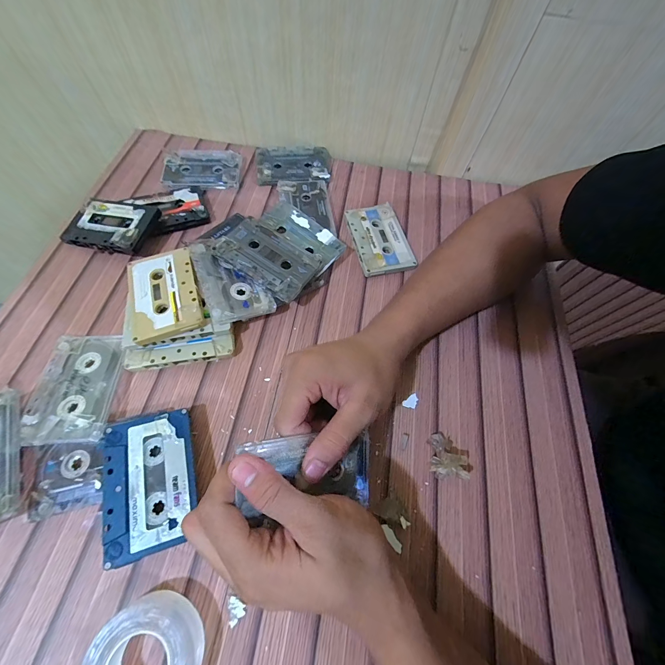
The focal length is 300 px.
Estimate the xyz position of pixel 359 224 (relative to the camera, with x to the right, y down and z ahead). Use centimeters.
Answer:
(3.3, -13.4, 37.2)

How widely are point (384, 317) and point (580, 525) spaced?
23.9 cm

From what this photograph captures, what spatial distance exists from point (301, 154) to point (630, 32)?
35.7cm

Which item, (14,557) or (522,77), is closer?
(14,557)

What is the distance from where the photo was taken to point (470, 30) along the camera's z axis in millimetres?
296

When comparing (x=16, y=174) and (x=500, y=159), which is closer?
(x=500, y=159)

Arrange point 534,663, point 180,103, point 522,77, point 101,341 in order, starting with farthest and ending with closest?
point 180,103
point 522,77
point 101,341
point 534,663

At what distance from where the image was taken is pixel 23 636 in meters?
0.208

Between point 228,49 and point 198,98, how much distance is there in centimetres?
7.7

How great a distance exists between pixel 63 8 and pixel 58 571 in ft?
1.838

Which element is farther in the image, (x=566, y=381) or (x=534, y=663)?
(x=566, y=381)

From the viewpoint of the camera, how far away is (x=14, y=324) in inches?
11.84

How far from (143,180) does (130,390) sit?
11.25 inches

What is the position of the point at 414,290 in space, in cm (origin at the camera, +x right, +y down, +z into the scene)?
(7.5, -3.8, 27.6)

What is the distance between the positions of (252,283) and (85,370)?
0.174 metres

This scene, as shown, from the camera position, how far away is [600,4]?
0.906ft

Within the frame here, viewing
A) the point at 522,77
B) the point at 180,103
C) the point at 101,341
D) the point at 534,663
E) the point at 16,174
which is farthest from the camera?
the point at 16,174

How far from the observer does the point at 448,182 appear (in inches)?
16.80

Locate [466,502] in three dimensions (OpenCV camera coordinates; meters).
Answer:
(0.115, 0.146, 0.258)

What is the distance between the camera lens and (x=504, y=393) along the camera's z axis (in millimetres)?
299

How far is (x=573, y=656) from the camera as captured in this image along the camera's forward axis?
0.217m

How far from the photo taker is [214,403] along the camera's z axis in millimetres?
283

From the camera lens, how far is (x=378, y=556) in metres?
0.178
